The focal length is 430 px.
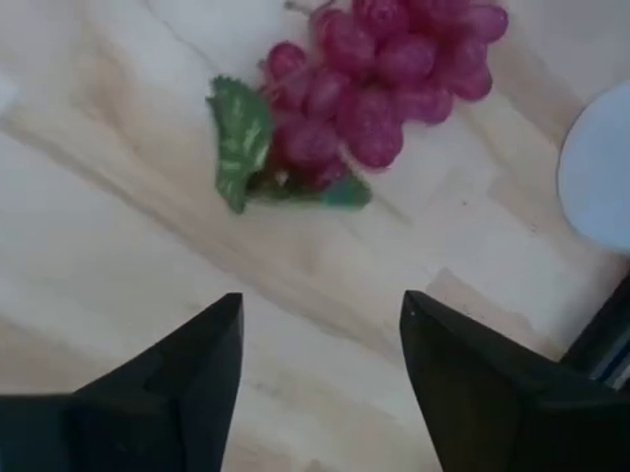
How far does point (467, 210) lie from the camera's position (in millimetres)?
236

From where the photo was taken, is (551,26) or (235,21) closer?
(235,21)

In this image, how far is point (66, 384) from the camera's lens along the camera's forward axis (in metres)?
0.199

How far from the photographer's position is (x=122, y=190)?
186mm

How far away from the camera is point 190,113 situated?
18.7 centimetres

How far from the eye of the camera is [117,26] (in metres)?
0.171

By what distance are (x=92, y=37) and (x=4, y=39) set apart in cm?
3.4

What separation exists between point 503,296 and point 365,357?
3.53 inches

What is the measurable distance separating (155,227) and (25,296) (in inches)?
2.67

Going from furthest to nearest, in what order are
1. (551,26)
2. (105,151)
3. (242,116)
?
1. (551,26)
2. (105,151)
3. (242,116)

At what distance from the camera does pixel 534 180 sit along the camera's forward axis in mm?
243

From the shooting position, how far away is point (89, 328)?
0.644 feet

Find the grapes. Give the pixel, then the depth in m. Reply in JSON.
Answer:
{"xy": [364, 96], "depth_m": 0.166}

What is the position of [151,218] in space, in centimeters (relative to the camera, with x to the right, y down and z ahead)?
(-7.6, -0.8, 19.3)

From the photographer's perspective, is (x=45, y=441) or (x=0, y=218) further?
(x=0, y=218)

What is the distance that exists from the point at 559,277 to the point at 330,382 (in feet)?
0.499

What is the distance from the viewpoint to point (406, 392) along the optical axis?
0.255m

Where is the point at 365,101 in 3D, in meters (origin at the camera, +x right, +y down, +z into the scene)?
(0.019, -0.052, 0.166)
